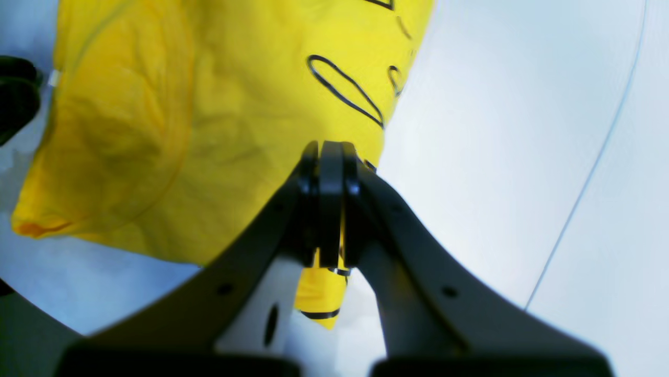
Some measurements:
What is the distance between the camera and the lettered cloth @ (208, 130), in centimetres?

19.6 cm or so.

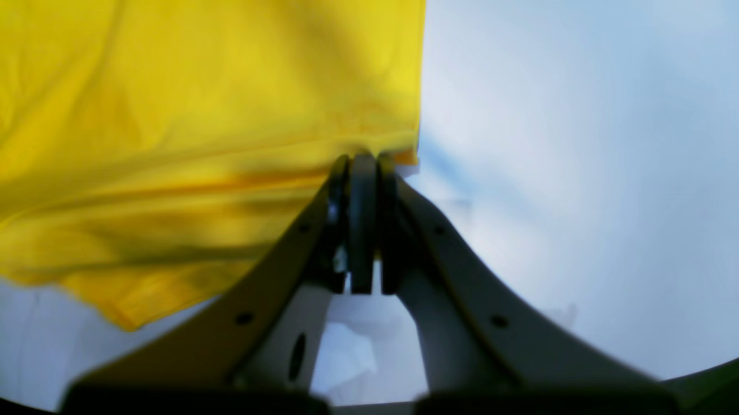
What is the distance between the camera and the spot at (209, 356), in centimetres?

5.0 cm or so.

